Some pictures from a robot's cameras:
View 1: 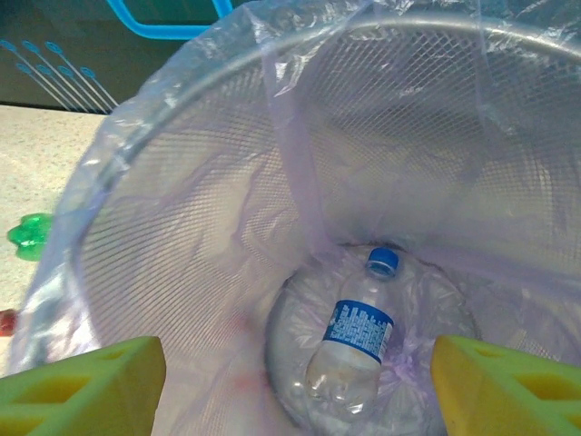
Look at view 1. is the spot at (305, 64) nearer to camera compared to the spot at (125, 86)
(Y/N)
Y

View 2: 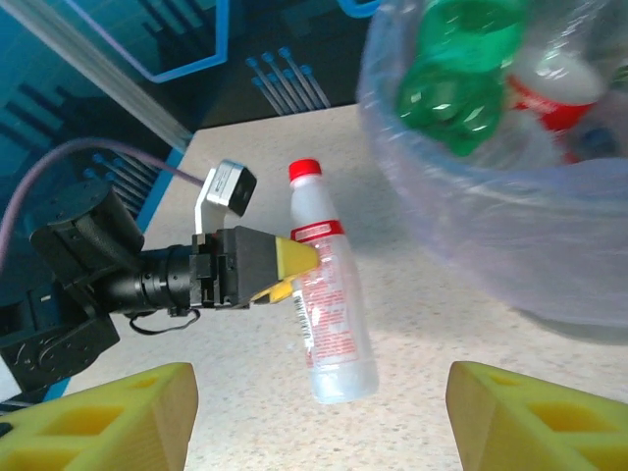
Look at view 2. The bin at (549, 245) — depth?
0.14 m

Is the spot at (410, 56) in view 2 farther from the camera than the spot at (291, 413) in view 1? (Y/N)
N

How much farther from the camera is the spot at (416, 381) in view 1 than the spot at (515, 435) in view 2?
0.28 m

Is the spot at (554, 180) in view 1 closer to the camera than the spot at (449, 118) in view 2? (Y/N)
Y

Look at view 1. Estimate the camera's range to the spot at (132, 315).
0.17 m

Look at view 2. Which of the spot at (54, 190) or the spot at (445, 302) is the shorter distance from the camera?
the spot at (445, 302)

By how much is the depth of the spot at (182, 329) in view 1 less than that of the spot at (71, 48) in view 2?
0.51 m

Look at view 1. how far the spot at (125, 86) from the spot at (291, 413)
0.45 m

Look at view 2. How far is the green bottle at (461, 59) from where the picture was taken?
0.21 m

